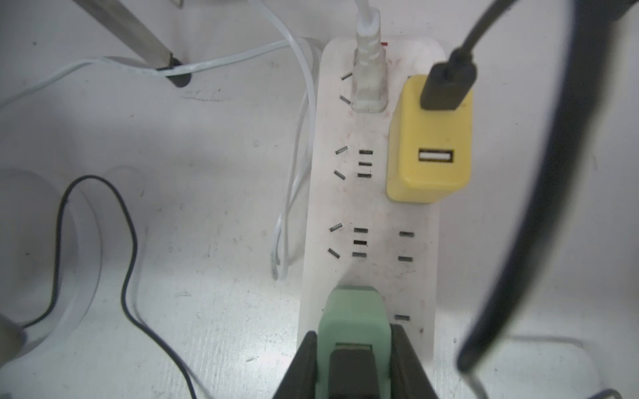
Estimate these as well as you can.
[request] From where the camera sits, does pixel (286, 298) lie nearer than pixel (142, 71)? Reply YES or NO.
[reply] YES
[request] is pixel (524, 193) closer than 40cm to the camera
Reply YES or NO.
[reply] YES
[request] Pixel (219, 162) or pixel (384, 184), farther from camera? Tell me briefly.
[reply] Pixel (219, 162).
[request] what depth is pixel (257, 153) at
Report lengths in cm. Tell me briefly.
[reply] Depth: 16.8cm.
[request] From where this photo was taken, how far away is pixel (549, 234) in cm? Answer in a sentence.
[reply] It's roughly 14.4cm from the lens.
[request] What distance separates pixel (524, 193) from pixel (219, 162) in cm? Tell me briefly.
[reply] 21.5cm
